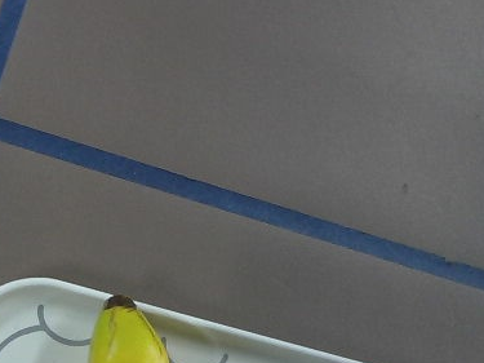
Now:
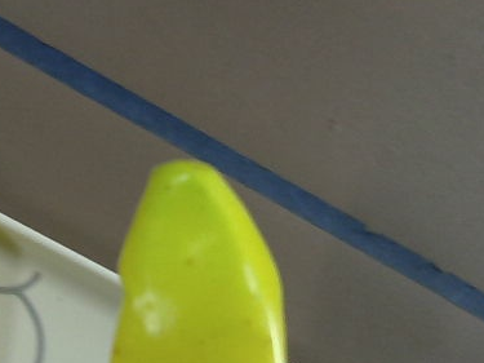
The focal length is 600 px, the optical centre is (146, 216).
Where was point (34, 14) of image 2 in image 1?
[175, 158]
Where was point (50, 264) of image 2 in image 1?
[233, 345]
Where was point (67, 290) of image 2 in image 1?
[250, 361]
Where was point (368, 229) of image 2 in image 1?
[447, 261]
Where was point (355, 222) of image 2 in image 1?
[437, 258]
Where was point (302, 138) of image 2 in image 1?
[386, 204]
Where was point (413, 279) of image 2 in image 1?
out of view
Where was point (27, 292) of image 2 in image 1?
out of view
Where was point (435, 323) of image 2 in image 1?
out of view
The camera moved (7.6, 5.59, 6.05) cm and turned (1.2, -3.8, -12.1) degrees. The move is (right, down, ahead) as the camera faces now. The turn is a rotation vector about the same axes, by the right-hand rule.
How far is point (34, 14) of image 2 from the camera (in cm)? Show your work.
Same point in image 1: (175, 158)
Lens distortion: small
Corrected for the turn = (175, 158) rotated by (-1.2, 3.8, 12.1) degrees = (225, 182)
Disparity in x = 225 - 34 = 191 px
Pixels from centre = 225 - 146 = 79 px
Depth = (focal length * move right - pixels from centre * move ahead) / disparity = (600 * 7.6 - 79 * 6.05) / 191 = (4560 - 477.95) / 191 = 4082.05 / 191 = 21.4 cm
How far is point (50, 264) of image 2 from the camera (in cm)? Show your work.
Same point in image 1: (233, 345)
Lens distortion: small
Corrected for the turn = (233, 345) rotated by (-1.2, 3.8, 12.1) degrees = (243, 379)
Disparity in x = 243 - 50 = 193 px
Pixels from centre = 243 - 146 = 97 px
Depth = (focal length * move right - pixels from centre * move ahead) / disparity = (600 * 7.6 - 97 * 6.05) / 193 = (4560 - 586.85) / 193 = 3973.15 / 193 = 20.6 cm
